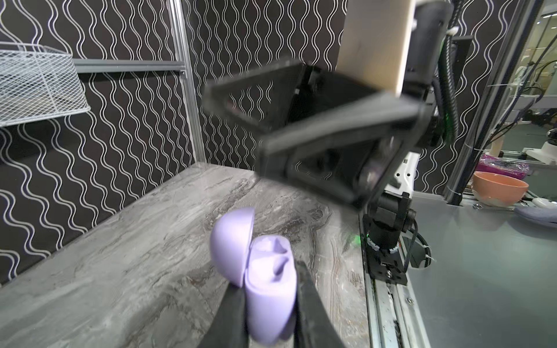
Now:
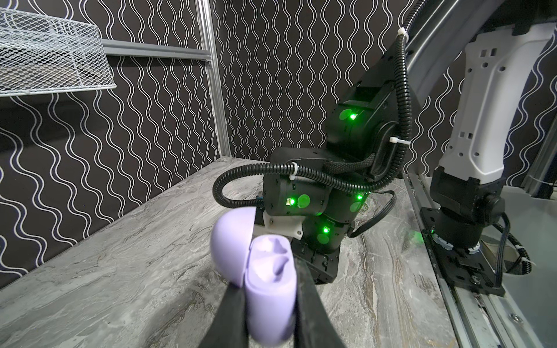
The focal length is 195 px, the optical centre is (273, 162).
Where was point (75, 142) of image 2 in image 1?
[46, 158]
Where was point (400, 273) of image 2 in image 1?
[338, 270]
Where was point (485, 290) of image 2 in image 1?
[395, 281]
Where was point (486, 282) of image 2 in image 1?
[397, 275]
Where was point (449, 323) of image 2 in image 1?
[365, 307]
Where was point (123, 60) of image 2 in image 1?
[94, 76]
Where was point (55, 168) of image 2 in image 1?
[26, 184]
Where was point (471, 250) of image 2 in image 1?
[391, 250]
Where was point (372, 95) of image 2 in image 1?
moved
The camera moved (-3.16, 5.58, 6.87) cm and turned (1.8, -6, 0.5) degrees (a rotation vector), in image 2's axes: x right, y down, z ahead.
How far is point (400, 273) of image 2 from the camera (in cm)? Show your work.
Same point in image 1: (338, 270)
Lens distortion: small, but non-square pixels can throw off triangulation
Estimated depth ≈ 33.8 cm
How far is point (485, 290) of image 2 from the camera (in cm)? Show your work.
Same point in image 1: (395, 281)
Lens distortion: small, but non-square pixels can throw off triangulation
Estimated depth ≈ 29.6 cm
